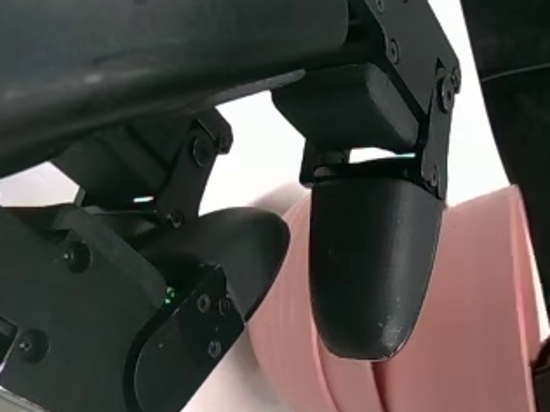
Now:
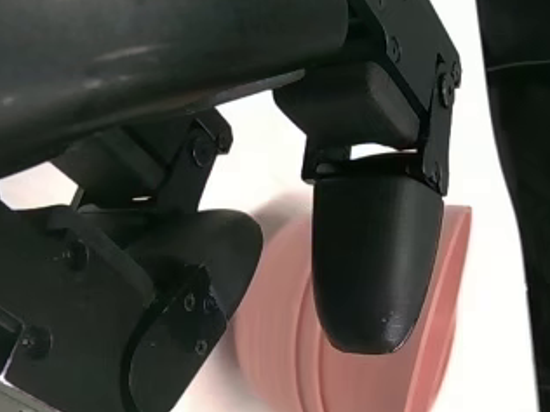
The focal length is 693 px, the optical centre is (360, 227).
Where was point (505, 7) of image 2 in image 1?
[484, 20]
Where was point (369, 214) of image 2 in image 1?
moved
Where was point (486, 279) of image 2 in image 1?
hidden
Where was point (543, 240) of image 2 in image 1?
out of view
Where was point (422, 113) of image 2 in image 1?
on the gripper
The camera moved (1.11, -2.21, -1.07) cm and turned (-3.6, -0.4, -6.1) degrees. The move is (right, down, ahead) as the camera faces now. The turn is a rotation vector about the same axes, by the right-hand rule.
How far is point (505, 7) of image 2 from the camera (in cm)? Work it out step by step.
In image 1: (484, 20)
Lens distortion: small
Without the rotation = (484, 20) rotated by (3.6, 0.4, 6.1) degrees = (516, -14)
Shift in y = -14 - 7 = -21 px
Pixels from centre = -14 - 227 = -241 px
Depth = (focal length × move down - pixels from centre × move ahead) / shift = (693 × (-2.21) - (-241) × (-1.07)) / (-21) = (-1531.53 - 257.87) / (-21) = -1789.4 / (-21) = 85.2 cm
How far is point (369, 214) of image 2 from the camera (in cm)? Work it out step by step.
In image 1: it moved, so can't triangulate
Depth by eye ≈ 14.1 cm
